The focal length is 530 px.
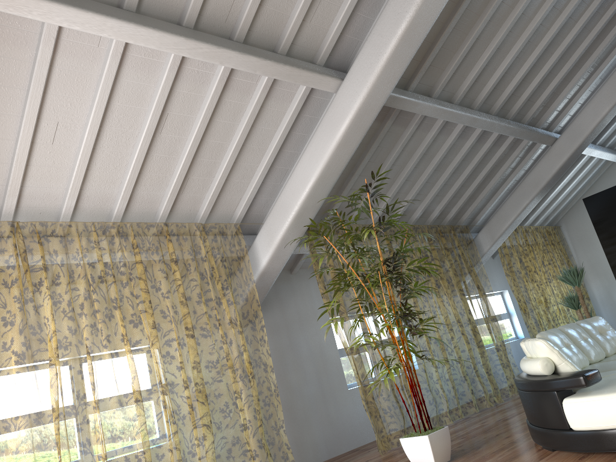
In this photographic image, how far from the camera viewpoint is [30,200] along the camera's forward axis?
4.15 m

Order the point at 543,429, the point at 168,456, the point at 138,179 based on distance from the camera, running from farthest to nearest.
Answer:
the point at 168,456, the point at 138,179, the point at 543,429

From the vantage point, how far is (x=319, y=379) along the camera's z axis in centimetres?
649

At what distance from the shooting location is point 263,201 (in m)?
5.61

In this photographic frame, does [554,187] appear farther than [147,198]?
Yes

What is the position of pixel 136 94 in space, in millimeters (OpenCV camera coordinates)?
(-1282, -1017, 3982)

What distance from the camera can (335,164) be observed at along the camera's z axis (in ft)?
15.9

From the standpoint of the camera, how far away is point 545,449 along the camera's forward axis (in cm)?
394

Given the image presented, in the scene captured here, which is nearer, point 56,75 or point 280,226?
point 56,75

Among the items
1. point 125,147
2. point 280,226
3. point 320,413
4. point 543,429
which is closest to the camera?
point 543,429

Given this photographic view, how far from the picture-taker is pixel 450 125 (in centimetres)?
641

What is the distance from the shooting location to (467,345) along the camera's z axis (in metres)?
13.9

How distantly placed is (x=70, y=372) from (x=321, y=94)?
8192 millimetres

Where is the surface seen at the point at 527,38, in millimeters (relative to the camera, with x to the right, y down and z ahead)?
(2426, -2121, 5887)

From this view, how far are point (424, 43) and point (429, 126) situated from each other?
1.22 meters

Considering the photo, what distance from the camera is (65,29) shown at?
3400mm

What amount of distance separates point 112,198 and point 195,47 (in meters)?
1.59

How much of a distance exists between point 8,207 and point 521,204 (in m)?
6.68

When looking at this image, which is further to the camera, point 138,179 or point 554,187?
point 554,187

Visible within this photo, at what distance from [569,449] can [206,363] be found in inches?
293

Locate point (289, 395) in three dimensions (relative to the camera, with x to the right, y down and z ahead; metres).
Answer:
(-0.21, 1.89, 6.13)

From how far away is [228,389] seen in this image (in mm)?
9155

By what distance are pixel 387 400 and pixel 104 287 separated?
5946 millimetres
